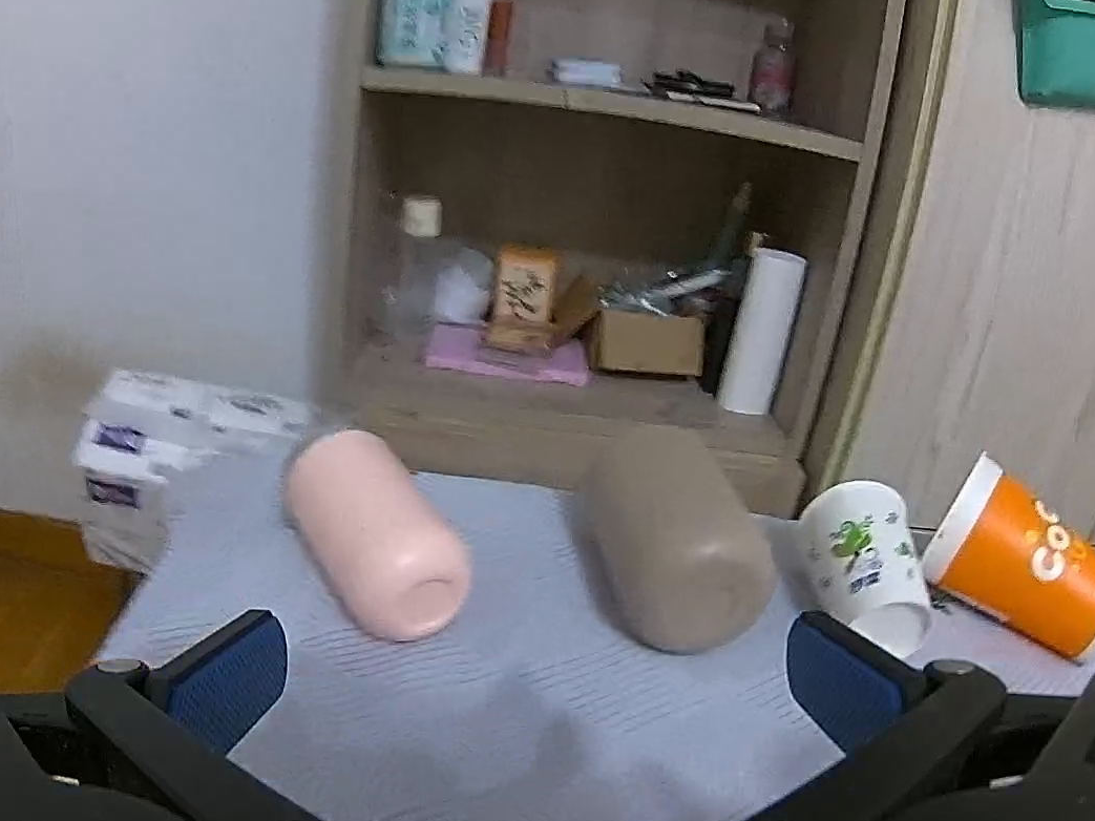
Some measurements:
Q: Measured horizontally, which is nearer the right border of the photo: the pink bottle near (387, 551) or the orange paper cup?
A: The orange paper cup.
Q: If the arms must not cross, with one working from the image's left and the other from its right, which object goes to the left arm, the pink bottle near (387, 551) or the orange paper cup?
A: The pink bottle.
